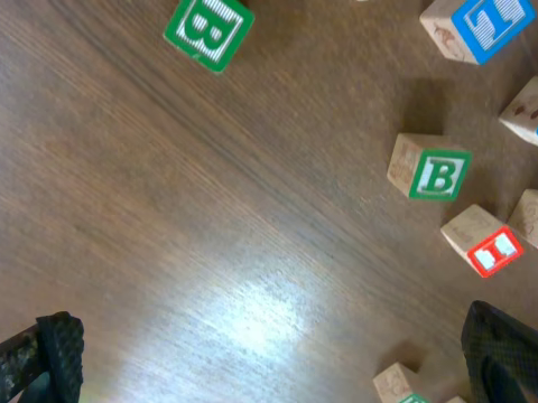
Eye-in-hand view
Q1. If someone accidentally deleted half the image and the green-edged cube at (429, 166) survived, which half went, right or left?
A. right
B. left
A1. B

Q2. To make the green cube at (210, 26) bump the green-edged cube at (429, 166) by a sideways shove, should the shove go rightward or leftward, as the camera sees it?
A. rightward
B. leftward
A2. A

